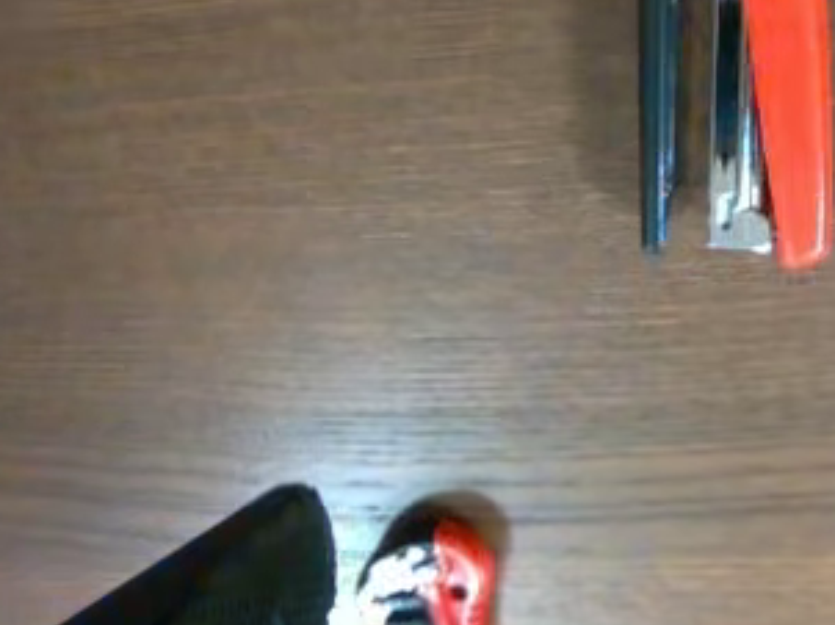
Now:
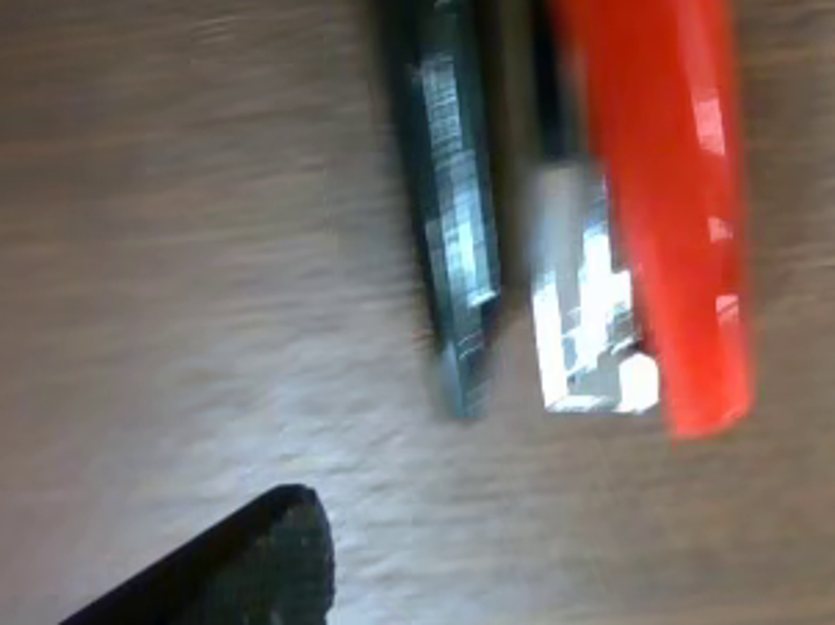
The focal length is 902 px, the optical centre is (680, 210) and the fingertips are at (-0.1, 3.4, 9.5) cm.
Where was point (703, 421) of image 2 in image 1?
[798, 254]
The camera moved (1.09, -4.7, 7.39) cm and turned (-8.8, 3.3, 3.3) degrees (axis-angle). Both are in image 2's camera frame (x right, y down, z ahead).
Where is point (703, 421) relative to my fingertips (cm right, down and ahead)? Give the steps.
Match in image 1: (798, 254)
Lens distortion: small
Without the rotation = (798, 254) rotated by (8.8, -3.3, -3.3) degrees = (744, 110)
Parallax in y = 110 - 421 = -311 px
Pixels from centre = 110 - 210 = -100 px
Depth = (focal length · move down - pixels from centre · move ahead) / parallax = (902 · (-4.7) - (-100) · 7.39) / (-311) = (-4239.4 - (-739)) / (-311) = -3500.4 / (-311) = 11.3 cm
Right of the camera = (x - centre x) · depth / focal length = (703 - 680) · 11.3 / 902 = 0.3 cm
Down from the camera = (y - centre y) · depth / focal length = (421 - 210) · 11.3 / 902 = 2.6 cm
Offset = (right, down, depth) - fingertips = (0.3, 2.6, 11.3) - (-0.1, 3.4, 9.5) = (0.4, -0.8, 1.8) cm
Between the fingers? no
